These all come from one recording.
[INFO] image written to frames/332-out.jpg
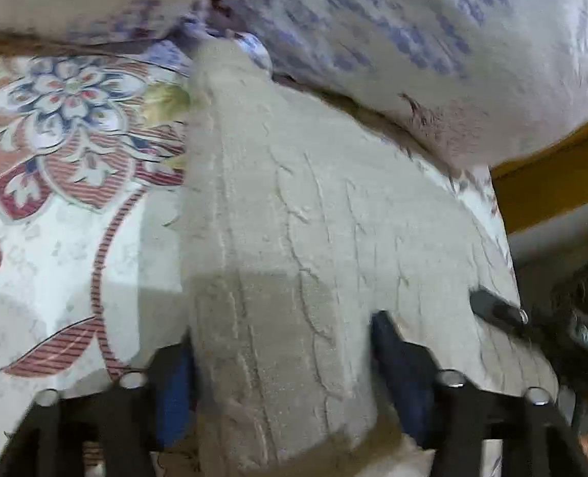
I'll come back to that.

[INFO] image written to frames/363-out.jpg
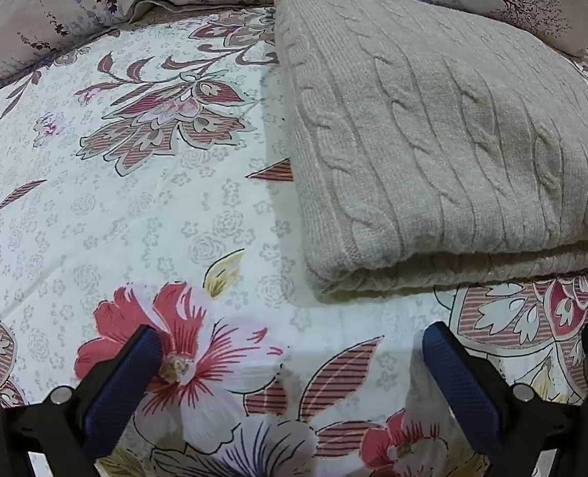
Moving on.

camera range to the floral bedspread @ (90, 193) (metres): 0.15
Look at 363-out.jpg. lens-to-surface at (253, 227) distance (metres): 0.14
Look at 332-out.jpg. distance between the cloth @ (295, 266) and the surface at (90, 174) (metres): 0.09
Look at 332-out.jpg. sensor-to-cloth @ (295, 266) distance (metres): 0.10
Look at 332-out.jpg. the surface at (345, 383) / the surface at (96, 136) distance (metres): 0.14
